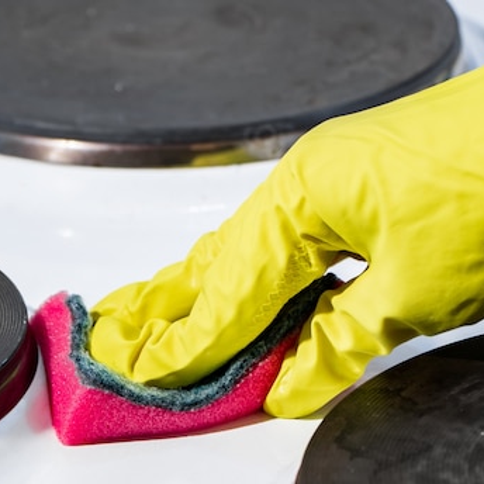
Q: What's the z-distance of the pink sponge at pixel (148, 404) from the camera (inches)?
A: I'd say 23.7 in.
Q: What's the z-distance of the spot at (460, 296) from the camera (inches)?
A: I'd say 22.4 in.
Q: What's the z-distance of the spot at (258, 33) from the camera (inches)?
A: I'd say 33.5 in.
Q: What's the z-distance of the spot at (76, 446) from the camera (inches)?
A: I'd say 24.0 in.
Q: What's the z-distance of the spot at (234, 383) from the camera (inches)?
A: I'd say 23.9 in.
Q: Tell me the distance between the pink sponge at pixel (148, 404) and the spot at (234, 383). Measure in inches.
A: Just about 1.0 in.
